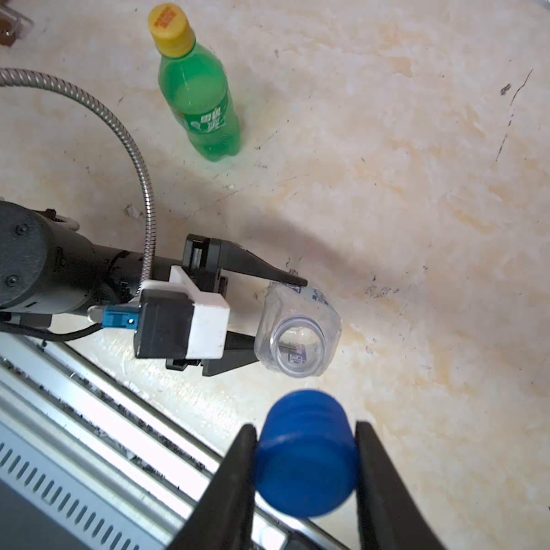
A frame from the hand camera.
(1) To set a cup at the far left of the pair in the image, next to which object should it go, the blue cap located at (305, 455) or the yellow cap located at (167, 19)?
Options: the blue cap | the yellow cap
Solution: the yellow cap
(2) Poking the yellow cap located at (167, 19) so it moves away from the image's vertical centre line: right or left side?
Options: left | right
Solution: right
